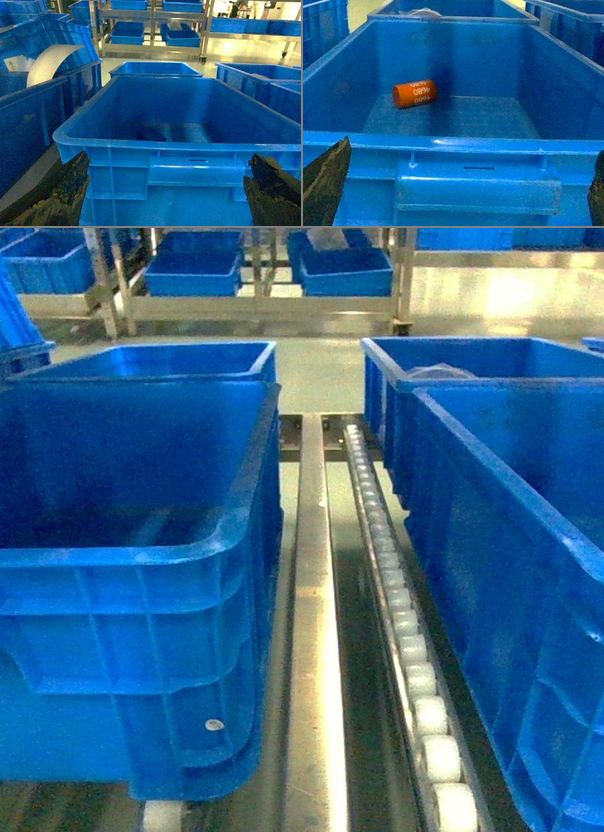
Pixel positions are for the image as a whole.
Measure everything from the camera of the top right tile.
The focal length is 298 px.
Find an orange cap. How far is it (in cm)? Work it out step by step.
Pixel: (413, 94)
Opposite edges: (393, 98), (436, 89)
Size in pixels = sqrt((436 - 393)^2 + (98 - 89)^2) = 44 px
Real size: about 8.6 cm
Distance from the camera = focal length * real size / size in pixels = 298 * 8.6 / 44 = 58.2 cm
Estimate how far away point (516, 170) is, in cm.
18.6
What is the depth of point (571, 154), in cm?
18.6
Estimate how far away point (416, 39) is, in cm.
58.3
